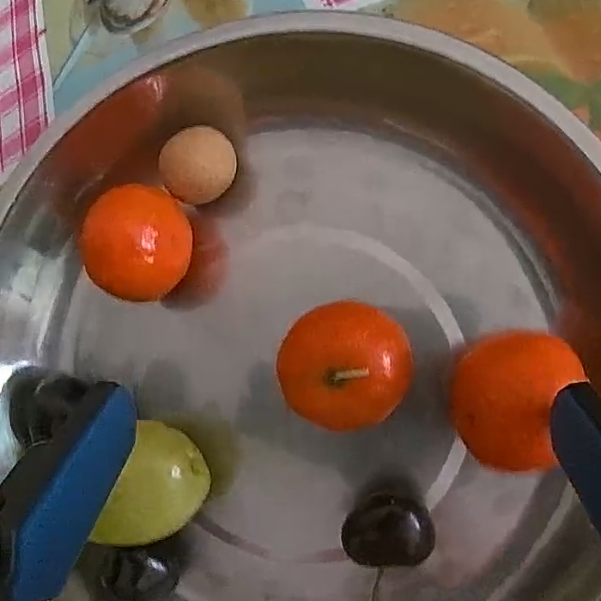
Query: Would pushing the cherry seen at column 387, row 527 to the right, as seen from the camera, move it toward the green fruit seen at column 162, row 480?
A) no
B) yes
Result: A
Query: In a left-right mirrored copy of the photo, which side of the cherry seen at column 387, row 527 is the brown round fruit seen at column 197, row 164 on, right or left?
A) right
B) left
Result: A
